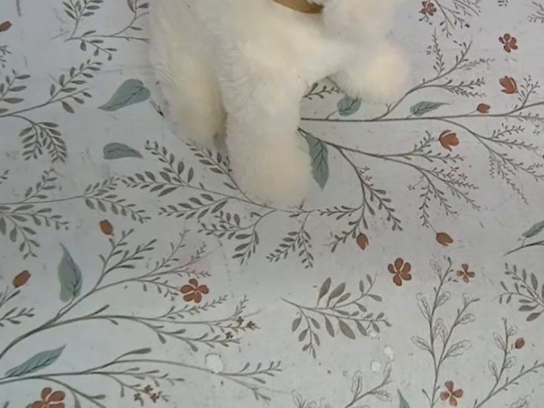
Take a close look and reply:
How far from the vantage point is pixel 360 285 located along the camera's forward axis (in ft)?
1.155

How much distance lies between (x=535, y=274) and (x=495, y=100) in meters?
0.130

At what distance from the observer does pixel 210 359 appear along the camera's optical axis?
0.338 meters

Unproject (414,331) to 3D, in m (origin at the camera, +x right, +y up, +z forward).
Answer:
(0.089, -0.075, 0.340)

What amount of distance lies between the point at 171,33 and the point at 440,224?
0.195 m

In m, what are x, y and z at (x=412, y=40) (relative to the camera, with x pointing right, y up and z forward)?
(0.108, 0.116, 0.425)

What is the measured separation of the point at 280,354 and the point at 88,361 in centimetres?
10.1

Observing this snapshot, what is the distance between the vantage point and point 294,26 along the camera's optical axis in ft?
0.966

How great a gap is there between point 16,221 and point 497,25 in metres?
0.355

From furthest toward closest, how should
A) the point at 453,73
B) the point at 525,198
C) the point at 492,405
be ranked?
the point at 453,73
the point at 525,198
the point at 492,405

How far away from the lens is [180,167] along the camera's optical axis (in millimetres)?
384

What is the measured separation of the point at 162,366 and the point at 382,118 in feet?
0.672

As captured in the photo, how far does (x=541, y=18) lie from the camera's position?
437 millimetres

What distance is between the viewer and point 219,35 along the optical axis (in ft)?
1.036

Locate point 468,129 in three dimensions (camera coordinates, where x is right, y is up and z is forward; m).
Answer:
(0.143, 0.051, 0.396)

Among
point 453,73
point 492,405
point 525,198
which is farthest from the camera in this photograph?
point 453,73

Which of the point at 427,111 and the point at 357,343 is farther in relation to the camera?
the point at 427,111

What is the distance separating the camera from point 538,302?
0.345 m

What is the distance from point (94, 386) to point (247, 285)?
3.65 inches

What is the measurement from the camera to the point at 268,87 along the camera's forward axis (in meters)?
0.317

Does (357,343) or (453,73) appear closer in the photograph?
(357,343)

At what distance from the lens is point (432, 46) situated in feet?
1.389
